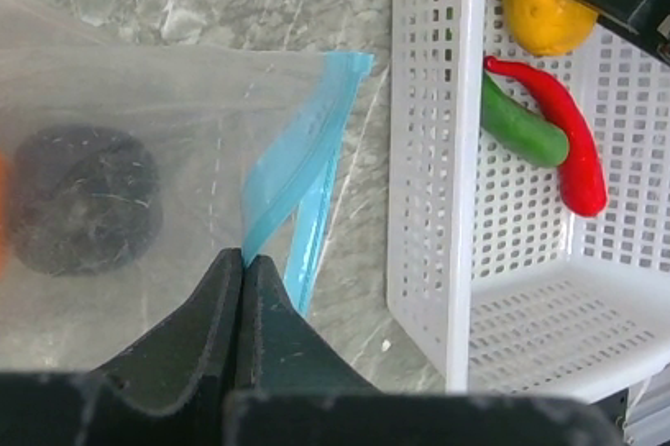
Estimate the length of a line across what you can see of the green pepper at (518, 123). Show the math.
Real size ≈ 2.9 cm
Edge pixels: (503, 145), (529, 110)
Size in the image = √((529 − 503)² + (145 − 110)²) = 44 px
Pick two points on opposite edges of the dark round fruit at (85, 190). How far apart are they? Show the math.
Real size ≈ 7.6 cm
Edge pixels: (85, 125), (85, 273)
Size in the image = 273 − 125 = 148 px
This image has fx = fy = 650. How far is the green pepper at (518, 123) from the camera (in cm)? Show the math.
Depth = focal length × real size / size in the image = 650 × 2.9 / 44 = 42.8 cm
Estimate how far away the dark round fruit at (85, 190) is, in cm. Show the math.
Depth = focal length × real size / size in the image = 650 × 7.6 / 148 = 33.4 cm
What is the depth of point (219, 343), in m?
0.091
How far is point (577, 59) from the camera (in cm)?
48.9
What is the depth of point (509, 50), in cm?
45.1
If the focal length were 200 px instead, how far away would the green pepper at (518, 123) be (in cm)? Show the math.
Depth = focal length × real size / size in the image = 200 × 2.9 / 44 = 13.2 cm
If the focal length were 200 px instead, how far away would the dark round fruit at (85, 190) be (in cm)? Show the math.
Depth = focal length × real size / size in the image = 200 × 7.6 / 148 = 10.3 cm
